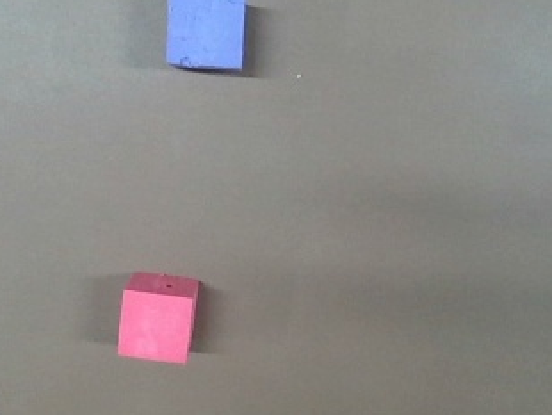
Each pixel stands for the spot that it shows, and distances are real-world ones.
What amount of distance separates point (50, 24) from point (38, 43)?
0.020m

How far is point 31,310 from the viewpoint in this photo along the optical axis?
0.635 meters

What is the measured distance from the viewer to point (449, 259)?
0.644m

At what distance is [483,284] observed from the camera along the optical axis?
2.131 ft

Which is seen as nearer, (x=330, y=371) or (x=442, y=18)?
(x=442, y=18)

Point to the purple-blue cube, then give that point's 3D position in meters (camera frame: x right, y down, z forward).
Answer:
(205,32), at (-0.056, -0.139, 0.547)

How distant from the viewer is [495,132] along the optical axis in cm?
62.8

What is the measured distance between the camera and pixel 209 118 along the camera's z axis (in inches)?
24.16

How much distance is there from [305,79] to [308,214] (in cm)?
12.2

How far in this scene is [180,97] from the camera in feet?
2.000

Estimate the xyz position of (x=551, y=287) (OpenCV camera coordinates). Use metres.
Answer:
(0.256, 0.075, 0.653)

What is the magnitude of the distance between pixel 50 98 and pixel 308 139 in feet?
0.764

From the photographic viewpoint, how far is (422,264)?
2.112 ft

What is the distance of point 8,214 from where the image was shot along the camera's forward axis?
61.9cm

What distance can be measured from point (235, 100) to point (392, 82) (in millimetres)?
140

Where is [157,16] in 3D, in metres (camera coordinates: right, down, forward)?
(-0.104, -0.167, 0.598)

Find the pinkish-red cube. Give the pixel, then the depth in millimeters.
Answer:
[155, 317], 584 millimeters
